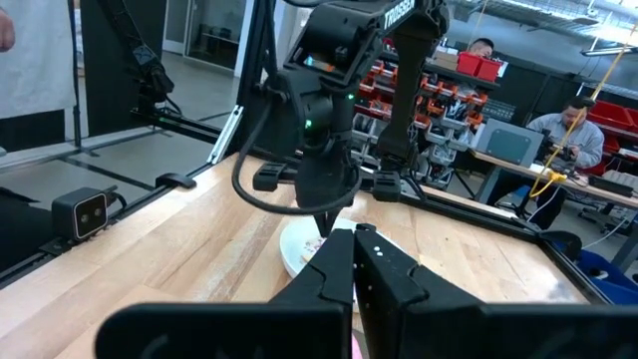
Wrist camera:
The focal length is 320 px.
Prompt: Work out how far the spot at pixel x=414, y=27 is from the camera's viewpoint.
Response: 507 millimetres

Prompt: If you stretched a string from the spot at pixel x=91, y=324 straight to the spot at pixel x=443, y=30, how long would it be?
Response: 583 millimetres

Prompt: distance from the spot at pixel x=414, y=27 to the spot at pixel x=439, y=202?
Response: 392 millimetres

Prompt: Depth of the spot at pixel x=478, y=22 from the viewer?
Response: 3865 millimetres

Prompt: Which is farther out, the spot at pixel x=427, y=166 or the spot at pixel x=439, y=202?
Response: the spot at pixel x=427, y=166

